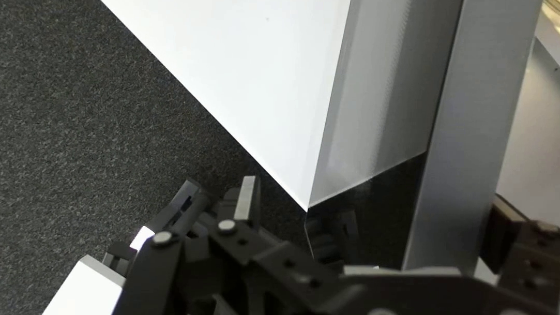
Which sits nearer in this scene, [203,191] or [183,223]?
[183,223]

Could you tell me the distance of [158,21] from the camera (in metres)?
0.358

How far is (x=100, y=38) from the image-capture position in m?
1.248

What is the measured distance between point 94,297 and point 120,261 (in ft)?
0.203

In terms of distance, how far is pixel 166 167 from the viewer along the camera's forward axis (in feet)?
4.301

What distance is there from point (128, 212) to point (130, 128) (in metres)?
0.315

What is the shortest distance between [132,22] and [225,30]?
0.094 metres

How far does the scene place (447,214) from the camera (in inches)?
5.26

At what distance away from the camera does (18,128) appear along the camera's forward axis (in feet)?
4.225

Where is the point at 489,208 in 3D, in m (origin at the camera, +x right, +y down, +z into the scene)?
(0.078, 0.019, 0.132)

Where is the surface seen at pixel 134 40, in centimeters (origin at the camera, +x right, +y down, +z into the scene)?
(-51.5, -41.5, 125.0)

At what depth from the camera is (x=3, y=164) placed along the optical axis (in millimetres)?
1305

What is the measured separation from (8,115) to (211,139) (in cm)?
73.2

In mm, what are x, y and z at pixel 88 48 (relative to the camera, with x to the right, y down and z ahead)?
(-679, -386, 1253)

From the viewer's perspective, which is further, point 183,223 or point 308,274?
point 183,223

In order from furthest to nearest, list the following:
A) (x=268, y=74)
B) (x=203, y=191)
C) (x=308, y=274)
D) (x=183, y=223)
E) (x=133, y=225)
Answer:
(x=133, y=225), (x=203, y=191), (x=183, y=223), (x=268, y=74), (x=308, y=274)

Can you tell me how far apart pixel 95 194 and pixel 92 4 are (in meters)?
0.678

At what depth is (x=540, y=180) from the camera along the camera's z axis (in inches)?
15.19

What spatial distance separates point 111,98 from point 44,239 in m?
0.589

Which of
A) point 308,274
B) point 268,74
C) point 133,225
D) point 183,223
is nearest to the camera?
point 308,274

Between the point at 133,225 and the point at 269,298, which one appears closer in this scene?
the point at 269,298

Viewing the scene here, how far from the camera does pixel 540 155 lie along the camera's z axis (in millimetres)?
382

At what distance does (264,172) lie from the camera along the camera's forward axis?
4.314 ft
